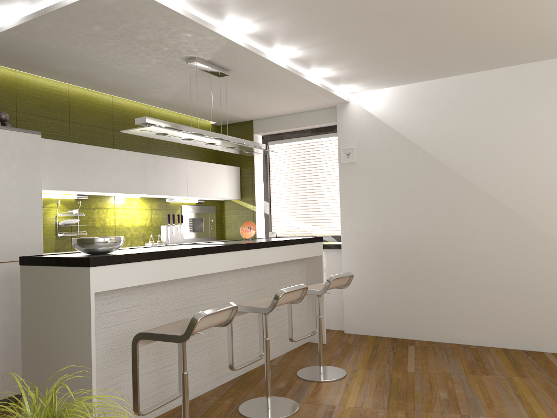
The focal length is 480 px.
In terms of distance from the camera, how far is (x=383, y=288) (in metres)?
5.34

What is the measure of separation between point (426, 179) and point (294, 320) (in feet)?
6.67

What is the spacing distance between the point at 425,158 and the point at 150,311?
3.29 meters

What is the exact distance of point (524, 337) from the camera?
4630mm

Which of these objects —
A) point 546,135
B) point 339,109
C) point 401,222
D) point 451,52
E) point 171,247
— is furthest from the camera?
point 339,109

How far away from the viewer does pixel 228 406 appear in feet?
11.3

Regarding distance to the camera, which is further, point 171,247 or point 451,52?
point 451,52

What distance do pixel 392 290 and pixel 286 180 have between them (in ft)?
6.58

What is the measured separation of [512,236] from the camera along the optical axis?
185 inches

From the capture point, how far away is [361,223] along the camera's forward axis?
5482 millimetres

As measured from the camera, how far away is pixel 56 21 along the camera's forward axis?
3187mm

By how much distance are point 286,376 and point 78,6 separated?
3.15 metres

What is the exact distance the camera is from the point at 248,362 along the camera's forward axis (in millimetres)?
3480

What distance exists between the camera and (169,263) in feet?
10.4

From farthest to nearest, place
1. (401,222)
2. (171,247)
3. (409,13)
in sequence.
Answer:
(401,222) → (171,247) → (409,13)

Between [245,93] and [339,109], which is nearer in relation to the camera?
[245,93]

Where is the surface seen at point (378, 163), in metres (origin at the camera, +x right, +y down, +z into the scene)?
(1.12, -0.51, 5.39)

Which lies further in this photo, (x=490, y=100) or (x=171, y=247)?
(x=490, y=100)

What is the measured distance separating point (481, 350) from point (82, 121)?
4497 millimetres

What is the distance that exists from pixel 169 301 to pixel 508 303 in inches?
129

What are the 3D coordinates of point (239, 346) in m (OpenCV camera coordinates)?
(-0.33, 1.18, 4.14)

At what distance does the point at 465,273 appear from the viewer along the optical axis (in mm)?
4909

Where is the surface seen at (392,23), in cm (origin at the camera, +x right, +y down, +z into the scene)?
(85, -139, 360)
